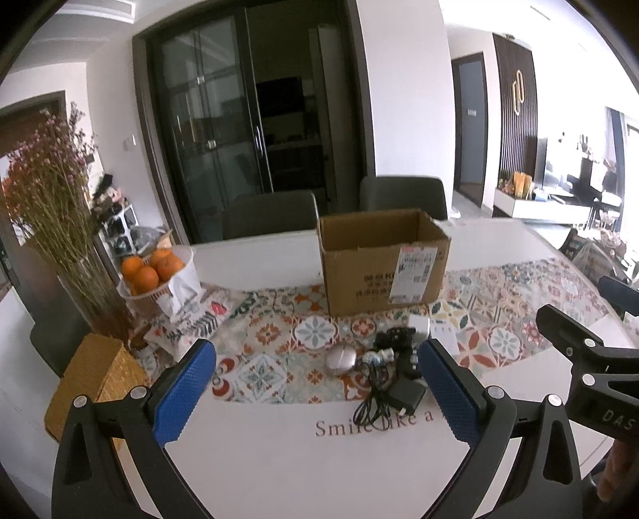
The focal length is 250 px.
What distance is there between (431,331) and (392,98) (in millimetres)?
1479

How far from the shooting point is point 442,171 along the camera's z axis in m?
1.494

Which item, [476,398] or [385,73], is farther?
[385,73]

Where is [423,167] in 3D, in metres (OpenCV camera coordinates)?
(0.738, -0.726, 1.484)

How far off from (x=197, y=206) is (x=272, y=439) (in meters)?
1.873

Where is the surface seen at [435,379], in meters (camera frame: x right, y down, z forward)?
(0.051, 0.046, 0.090)

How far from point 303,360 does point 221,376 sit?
15.7cm

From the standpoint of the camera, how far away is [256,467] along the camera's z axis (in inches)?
10.22

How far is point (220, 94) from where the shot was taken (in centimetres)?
126.4

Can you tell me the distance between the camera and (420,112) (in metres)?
1.261

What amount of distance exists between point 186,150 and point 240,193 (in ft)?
1.838

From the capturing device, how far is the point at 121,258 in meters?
1.589

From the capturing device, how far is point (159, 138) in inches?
53.62

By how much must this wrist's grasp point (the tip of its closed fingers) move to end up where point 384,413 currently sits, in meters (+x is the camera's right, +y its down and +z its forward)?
(0.097, 0.166, 0.167)

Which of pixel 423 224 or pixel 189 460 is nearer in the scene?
pixel 189 460

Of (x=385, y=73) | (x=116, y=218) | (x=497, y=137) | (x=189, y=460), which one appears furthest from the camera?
(x=497, y=137)

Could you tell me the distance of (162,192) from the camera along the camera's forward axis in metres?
1.538

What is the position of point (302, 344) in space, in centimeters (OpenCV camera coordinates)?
(-2.6, 13.6, 44.7)

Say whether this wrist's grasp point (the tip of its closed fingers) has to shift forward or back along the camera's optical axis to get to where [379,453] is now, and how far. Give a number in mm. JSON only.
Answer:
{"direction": "forward", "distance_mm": 133}

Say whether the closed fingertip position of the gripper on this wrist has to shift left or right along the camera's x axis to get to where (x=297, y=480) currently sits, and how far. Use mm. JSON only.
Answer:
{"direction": "left", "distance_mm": 26}

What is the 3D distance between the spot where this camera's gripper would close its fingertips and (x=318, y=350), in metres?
0.321

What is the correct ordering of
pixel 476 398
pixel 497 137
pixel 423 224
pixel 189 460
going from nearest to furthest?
pixel 476 398 → pixel 189 460 → pixel 423 224 → pixel 497 137

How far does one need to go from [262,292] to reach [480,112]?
4008mm

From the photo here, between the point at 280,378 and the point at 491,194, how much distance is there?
321.9cm

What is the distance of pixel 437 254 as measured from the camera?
0.411 metres

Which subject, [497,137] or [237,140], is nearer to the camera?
[237,140]

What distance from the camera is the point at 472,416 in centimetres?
5.8
